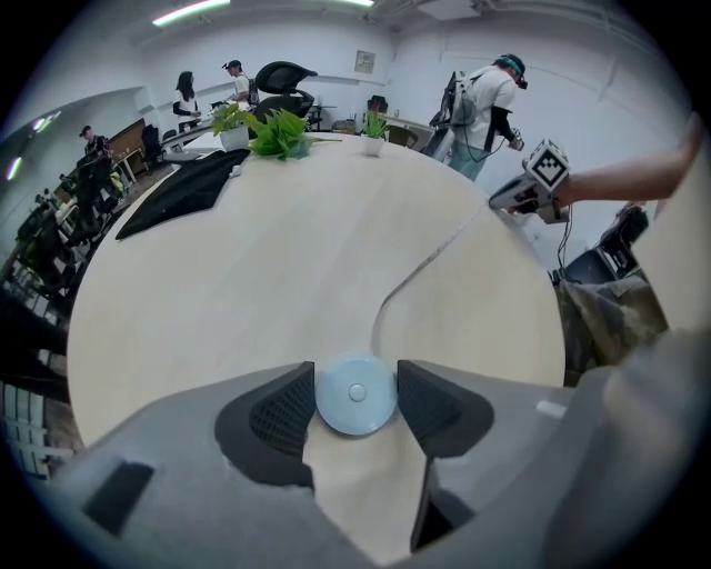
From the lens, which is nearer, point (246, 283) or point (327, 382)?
point (327, 382)

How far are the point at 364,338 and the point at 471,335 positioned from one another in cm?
10.1

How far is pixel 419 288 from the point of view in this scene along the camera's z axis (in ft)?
0.519

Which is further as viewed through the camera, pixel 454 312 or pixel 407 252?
pixel 407 252

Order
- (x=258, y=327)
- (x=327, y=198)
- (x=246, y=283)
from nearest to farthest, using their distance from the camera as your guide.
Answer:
(x=258, y=327) < (x=246, y=283) < (x=327, y=198)

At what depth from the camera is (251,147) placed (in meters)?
0.312

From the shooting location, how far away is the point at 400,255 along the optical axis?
0.596ft

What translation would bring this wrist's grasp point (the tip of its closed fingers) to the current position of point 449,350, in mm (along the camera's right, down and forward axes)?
(70, 6, 14)

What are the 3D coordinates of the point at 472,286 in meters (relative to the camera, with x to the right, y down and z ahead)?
(0.133, 0.008, 0.169)

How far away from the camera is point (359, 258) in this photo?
172mm

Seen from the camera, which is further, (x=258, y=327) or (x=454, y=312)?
(x=454, y=312)

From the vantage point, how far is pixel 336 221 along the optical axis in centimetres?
20.4

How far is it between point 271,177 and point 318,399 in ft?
1.143

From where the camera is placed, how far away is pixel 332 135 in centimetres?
53.0

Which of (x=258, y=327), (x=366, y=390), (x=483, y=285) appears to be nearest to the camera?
(x=366, y=390)

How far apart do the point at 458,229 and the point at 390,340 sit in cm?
21.3

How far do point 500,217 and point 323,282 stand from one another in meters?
0.423

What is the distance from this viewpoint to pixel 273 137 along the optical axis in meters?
0.297

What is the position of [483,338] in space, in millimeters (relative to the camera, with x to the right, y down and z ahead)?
(122, 56, 133)

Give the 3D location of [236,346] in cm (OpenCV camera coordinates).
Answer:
(-9.2, 5.1, 10.8)

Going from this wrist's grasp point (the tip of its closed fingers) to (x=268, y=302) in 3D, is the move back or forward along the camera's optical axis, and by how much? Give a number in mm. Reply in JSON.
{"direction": "forward", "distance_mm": 22}

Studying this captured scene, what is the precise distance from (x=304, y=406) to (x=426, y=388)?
66 millimetres

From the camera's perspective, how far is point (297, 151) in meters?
0.335

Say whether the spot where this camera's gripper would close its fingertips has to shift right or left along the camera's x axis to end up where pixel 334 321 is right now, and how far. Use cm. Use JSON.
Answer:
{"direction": "left", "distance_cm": 2.4}

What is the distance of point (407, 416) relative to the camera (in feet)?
0.252

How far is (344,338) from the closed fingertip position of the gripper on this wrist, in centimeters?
2.3

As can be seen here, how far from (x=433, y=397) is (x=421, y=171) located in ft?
1.563
